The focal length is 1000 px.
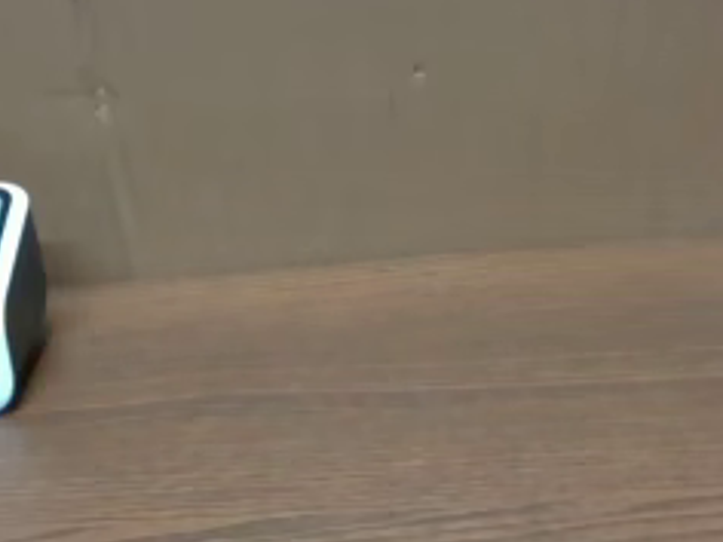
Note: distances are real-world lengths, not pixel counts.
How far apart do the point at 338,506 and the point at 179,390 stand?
136 mm

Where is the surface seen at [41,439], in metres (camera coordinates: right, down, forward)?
(-0.158, 0.083, 0.477)

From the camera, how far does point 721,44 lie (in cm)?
58.5

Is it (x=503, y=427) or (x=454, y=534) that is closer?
(x=454, y=534)

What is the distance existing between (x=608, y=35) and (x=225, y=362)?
286 millimetres

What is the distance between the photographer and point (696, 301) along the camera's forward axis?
55.0cm

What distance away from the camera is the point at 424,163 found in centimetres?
61.6

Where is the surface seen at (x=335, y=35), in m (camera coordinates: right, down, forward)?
(-0.016, -0.137, 0.586)

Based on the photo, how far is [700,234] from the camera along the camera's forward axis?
0.631 m

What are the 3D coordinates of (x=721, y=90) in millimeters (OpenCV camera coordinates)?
(206, -104, 596)

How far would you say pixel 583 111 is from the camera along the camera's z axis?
0.601 metres

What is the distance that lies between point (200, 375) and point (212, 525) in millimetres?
130

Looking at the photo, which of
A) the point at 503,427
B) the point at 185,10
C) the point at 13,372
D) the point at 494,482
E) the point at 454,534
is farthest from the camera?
the point at 185,10

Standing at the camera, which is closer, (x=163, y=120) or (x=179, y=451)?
(x=179, y=451)

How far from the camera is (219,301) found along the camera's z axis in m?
0.601

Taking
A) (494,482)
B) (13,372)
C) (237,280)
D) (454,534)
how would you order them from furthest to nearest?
(237,280)
(13,372)
(494,482)
(454,534)

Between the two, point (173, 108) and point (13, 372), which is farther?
point (173, 108)

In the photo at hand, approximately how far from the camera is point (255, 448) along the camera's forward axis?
0.453 metres

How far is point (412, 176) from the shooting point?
2.030ft

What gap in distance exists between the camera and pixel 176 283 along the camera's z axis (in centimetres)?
63.8

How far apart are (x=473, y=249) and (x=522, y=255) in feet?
0.106

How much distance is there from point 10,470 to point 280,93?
274 millimetres

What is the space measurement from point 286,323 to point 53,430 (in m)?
0.147
